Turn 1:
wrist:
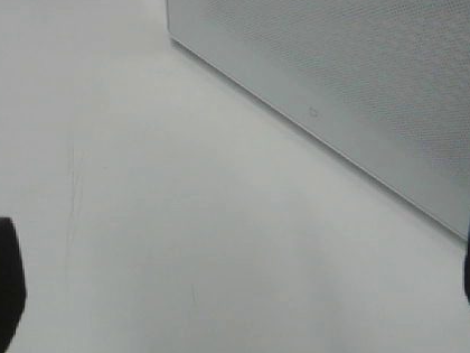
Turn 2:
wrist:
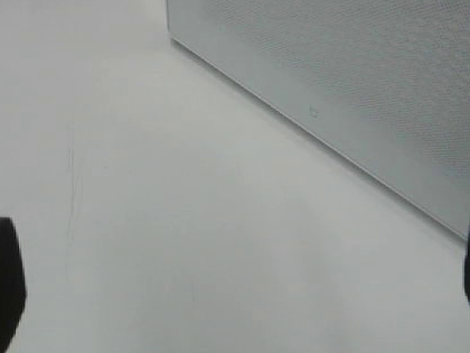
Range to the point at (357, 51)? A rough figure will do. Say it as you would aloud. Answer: Thirty-seven centimetres
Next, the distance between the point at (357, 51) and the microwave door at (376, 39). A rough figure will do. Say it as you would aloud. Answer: Two centimetres
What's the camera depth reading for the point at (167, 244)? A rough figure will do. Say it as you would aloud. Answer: Forty-one centimetres
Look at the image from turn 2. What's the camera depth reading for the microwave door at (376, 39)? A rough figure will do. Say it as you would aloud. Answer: Thirty-five centimetres
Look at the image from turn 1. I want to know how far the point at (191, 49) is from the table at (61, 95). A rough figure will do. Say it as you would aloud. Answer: Thirteen centimetres
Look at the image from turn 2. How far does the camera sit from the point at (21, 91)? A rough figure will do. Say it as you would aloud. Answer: Fifty centimetres
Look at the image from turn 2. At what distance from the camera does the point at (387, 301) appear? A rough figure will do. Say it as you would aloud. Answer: Thirty-nine centimetres
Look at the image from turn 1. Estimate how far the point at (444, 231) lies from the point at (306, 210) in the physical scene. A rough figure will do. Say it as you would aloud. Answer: Eleven centimetres
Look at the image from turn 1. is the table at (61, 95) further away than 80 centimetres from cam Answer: No
